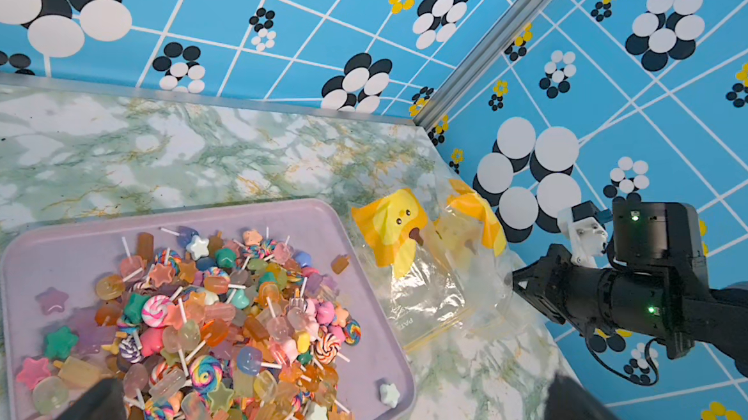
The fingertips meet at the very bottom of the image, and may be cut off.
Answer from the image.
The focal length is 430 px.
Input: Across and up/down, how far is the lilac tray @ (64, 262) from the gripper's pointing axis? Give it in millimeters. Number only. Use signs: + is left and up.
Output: 241, -171
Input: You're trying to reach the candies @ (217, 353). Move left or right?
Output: left
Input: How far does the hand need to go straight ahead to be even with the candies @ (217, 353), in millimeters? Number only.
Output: 203
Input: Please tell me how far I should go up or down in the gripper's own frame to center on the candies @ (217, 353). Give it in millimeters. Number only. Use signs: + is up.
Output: -228
